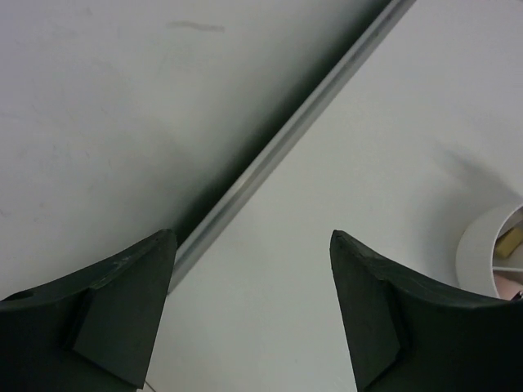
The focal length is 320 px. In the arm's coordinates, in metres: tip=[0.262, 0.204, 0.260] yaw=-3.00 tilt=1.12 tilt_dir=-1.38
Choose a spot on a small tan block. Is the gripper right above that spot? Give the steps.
Small tan block: pixel (502, 249)
Going straight down, the gripper lands at: (282, 260)
Gap right in the picture: about 0.211 m
Gap up in the picture: about 0.002 m
Picture right, in the arm's axes = (cos(yaw), sin(yaw)) = (cos(-3.00), sin(-3.00)) = (-0.990, -0.141)
Picture up, in the arm's axes = (-sin(yaw), cos(yaw)) = (0.141, -0.990)
Move = gap right * picture right + gap up * picture up = 0.211 * (-0.990, -0.141) + 0.002 * (0.141, -0.990) = (-0.209, -0.032) m
Target = tip + move = (0.262, 0.204) + (-0.209, -0.032) = (0.053, 0.172) m
Distance to move = sqrt((-0.209)^2 + (-0.032)^2) = 0.211 m
Lined up (within 0.02 m)? 0.211 >= 0.02, so no
